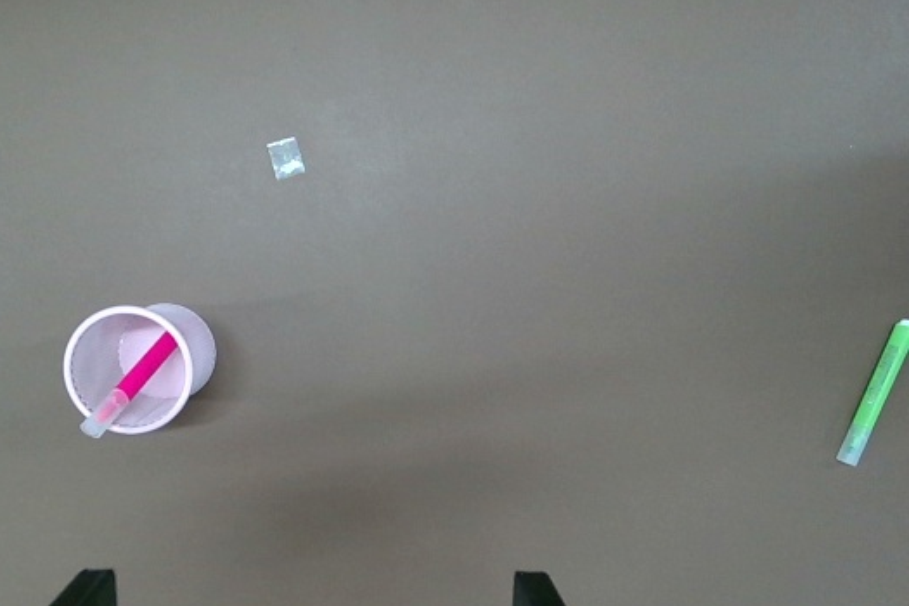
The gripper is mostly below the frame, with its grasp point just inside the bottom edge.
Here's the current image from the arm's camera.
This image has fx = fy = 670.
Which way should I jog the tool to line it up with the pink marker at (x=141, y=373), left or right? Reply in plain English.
The pink marker at (x=141, y=373) lies to the gripper's left.
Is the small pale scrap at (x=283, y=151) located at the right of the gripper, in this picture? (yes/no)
no
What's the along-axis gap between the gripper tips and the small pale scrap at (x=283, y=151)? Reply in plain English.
Looking down the gripper's axis, the fingertips are behind the small pale scrap at (x=283, y=151) by 39.1 centimeters.
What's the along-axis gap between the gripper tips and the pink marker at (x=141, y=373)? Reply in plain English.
In the pointing direction, the distance still to close between the jaws and the pink marker at (x=141, y=373) is 33.5 centimeters.
